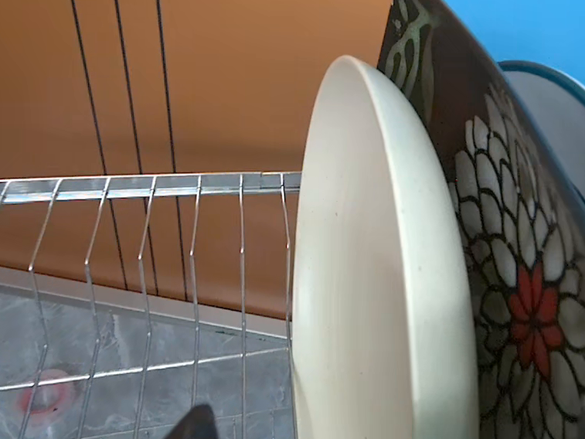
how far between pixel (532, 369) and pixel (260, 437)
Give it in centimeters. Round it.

My estimate is 48 centimeters.

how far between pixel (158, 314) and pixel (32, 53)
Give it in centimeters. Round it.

My estimate is 30 centimeters.

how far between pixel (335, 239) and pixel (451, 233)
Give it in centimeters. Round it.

My estimate is 11 centimeters.

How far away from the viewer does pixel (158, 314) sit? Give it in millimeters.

It's about 669 millimeters away.

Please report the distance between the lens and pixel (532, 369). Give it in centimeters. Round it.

The depth is 12 centimeters.

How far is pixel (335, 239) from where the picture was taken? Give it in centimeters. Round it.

Approximately 24 centimeters.

